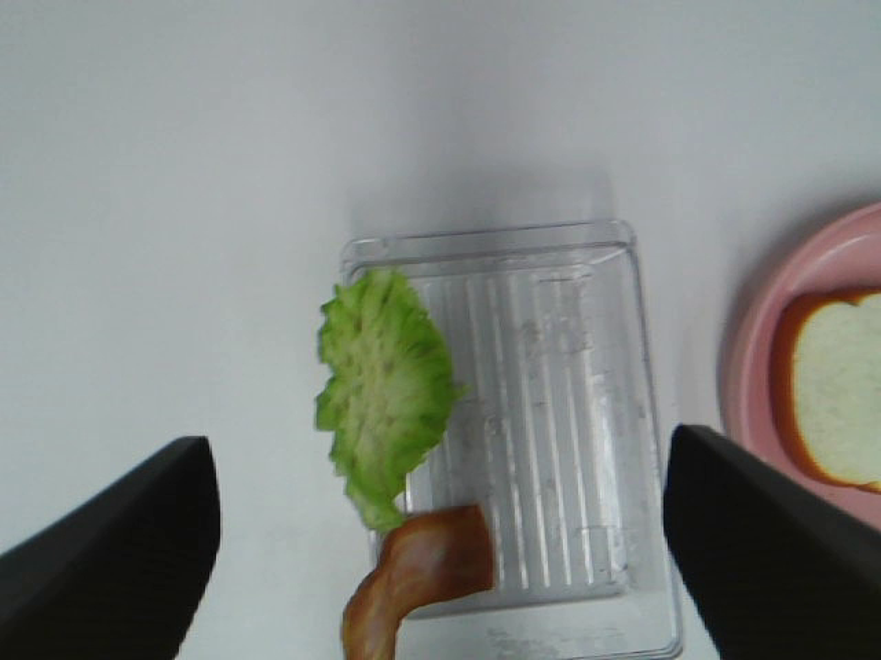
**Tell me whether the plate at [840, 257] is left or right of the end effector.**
Right.

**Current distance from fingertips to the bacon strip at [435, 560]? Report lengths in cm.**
23.7 cm.

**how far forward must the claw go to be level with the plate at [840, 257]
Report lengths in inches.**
9.1 in.

